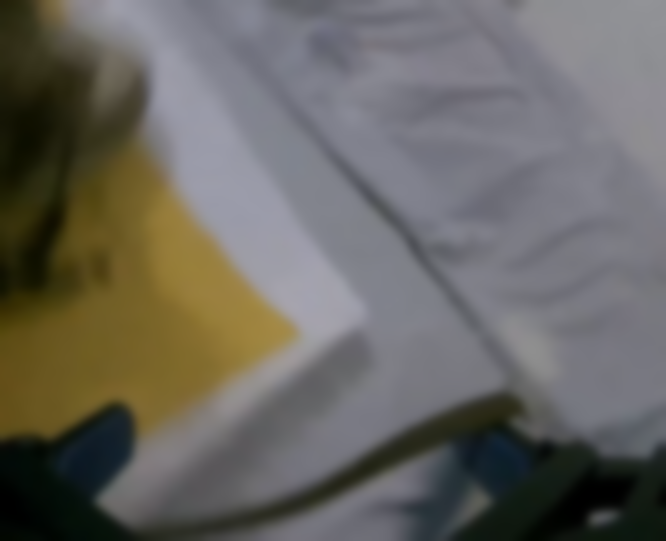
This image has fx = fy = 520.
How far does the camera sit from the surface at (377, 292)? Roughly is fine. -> 455mm.
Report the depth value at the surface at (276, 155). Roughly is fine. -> 448mm.
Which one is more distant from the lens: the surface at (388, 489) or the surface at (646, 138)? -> The surface at (646, 138).
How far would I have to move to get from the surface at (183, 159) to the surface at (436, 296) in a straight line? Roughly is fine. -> 321mm.
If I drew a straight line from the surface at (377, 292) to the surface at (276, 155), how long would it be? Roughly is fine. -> 147mm.
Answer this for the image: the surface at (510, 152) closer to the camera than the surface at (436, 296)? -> No.
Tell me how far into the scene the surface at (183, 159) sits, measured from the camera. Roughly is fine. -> 321mm.
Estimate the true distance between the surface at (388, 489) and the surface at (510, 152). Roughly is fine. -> 557mm.
